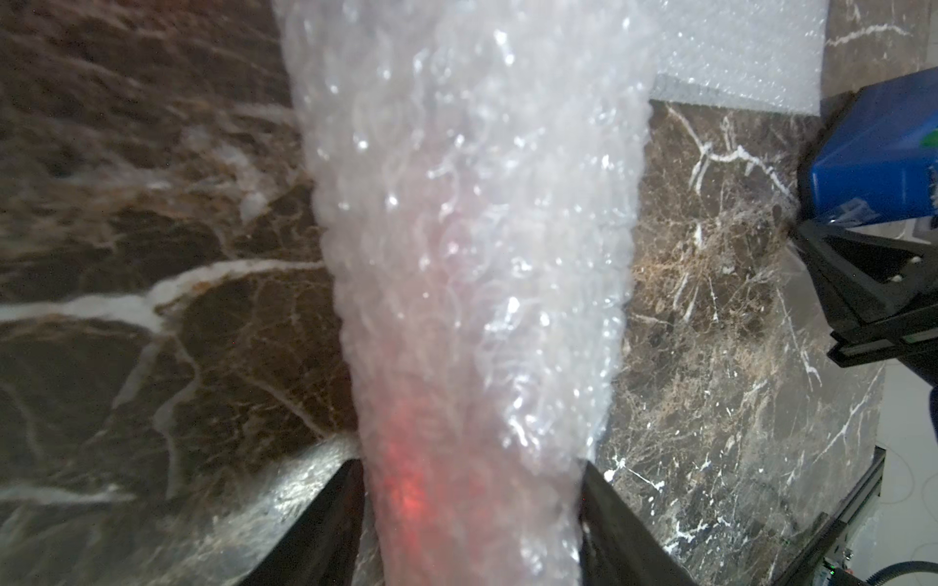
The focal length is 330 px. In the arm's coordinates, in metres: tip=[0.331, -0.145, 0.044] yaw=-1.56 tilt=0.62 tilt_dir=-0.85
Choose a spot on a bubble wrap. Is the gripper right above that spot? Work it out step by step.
Bubble wrap: pixel (750, 35)
Spot straight below the gripper: (465, 478)
Offset right in the picture ≈ 0.216 m
Offset up in the picture ≈ 0.190 m
Picture right, in the arm's axes = (cos(yaw), sin(yaw)) = (cos(-1.56), sin(-1.56)) = (0.011, -1.000)
Picture up, in the arm's axes = (-sin(yaw), cos(yaw)) = (1.000, 0.011)
Move = offset right × picture right + offset up × picture up = 0.216 × (0.011, -1.000) + 0.190 × (1.000, 0.011) = (0.192, -0.214) m
Goal = tip + move = (0.331, -0.145) + (0.192, -0.214) = (0.523, -0.359) m
Distance to move = √(0.192² + (-0.214)²) = 0.288 m
Lined up (within 0.02 m)? 0.288 ≥ 0.02, so no
